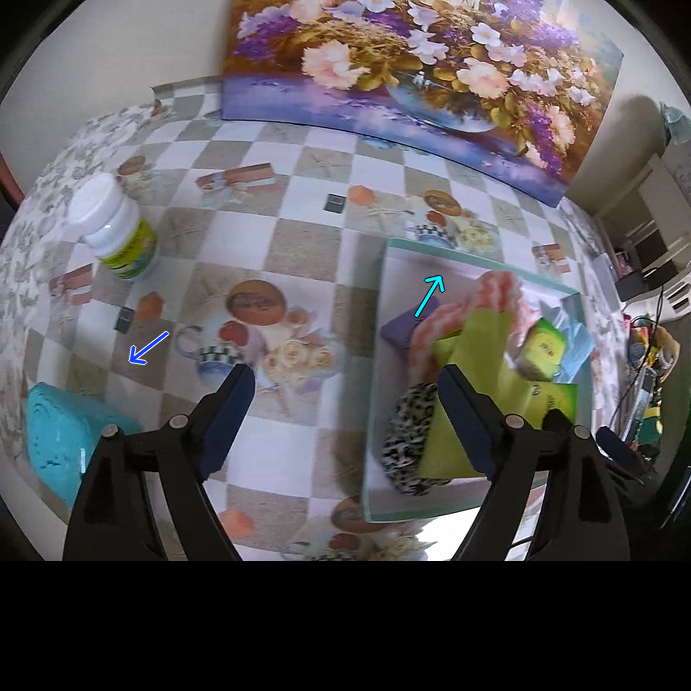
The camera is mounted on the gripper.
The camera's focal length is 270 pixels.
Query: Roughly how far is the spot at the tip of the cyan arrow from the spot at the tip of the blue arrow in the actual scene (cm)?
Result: 30.9 cm
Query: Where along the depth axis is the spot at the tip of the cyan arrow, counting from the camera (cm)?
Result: 25.6 cm
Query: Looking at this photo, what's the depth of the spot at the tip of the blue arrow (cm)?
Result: 17.9 cm
